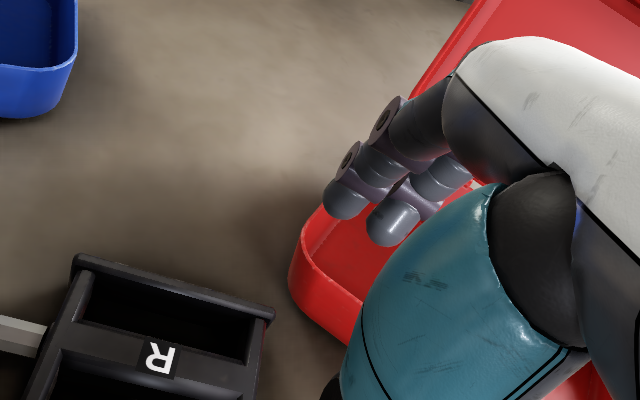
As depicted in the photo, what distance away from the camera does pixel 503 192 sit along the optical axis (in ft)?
0.33

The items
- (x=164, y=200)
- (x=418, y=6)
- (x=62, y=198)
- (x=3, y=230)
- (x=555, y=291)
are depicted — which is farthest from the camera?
(x=418, y=6)

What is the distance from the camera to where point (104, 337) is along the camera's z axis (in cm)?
23.6

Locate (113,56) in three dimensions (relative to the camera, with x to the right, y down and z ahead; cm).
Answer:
(-13.7, -9.5, 38.3)

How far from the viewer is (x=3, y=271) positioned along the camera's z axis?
262mm

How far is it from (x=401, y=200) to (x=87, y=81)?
8.83 inches

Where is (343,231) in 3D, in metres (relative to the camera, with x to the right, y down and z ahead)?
(0.015, 0.020, 0.359)

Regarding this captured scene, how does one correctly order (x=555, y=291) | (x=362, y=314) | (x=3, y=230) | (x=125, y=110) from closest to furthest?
(x=555, y=291) < (x=362, y=314) < (x=3, y=230) < (x=125, y=110)

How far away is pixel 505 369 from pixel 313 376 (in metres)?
0.21

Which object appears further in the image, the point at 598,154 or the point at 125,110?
the point at 125,110

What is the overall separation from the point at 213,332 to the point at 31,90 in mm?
157

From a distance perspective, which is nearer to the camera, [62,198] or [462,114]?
[462,114]

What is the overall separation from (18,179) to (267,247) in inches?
5.31

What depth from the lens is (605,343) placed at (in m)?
0.08

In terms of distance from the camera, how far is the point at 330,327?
0.996 ft

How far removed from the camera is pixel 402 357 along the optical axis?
0.10m

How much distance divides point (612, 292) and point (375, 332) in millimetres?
45

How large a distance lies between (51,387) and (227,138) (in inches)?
7.67

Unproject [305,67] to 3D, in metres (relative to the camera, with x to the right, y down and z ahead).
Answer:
(-0.012, -0.107, 0.466)

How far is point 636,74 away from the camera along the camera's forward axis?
34.8 cm

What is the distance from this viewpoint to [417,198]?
24.4 centimetres

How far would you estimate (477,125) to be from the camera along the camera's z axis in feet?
0.42

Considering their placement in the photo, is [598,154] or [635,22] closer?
[598,154]
